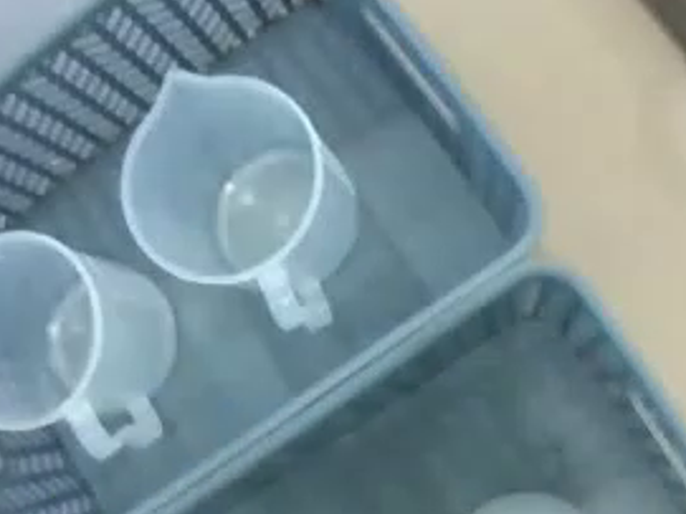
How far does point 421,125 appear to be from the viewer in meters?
0.512

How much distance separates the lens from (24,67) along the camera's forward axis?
430 mm

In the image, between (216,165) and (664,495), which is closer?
(664,495)

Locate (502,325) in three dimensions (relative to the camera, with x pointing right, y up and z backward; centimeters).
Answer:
(8.4, -3.5, -47.9)

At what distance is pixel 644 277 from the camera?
0.488 metres

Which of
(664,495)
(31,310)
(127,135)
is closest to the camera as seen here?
(664,495)

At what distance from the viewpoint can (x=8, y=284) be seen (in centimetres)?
46.7

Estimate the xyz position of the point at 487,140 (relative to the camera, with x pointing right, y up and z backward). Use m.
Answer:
(0.062, 0.051, -0.395)

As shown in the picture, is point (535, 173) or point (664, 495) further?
point (535, 173)

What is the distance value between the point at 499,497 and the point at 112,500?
0.222 m

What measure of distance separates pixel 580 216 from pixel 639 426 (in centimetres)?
12.5

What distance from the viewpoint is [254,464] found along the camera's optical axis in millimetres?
382

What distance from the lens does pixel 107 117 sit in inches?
20.45

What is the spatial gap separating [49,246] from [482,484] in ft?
0.842

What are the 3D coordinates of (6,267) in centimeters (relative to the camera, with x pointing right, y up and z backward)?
(-17.2, -0.3, -45.1)

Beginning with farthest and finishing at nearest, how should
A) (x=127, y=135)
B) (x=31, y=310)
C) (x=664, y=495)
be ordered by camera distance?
1. (x=127, y=135)
2. (x=31, y=310)
3. (x=664, y=495)

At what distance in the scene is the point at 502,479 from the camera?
47.8cm

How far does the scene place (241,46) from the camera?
540mm

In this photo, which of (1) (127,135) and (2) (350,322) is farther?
(1) (127,135)

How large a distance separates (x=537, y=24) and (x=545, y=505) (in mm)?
270

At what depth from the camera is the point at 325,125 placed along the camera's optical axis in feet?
1.715

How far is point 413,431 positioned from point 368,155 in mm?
155

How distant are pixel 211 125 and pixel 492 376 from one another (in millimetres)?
198
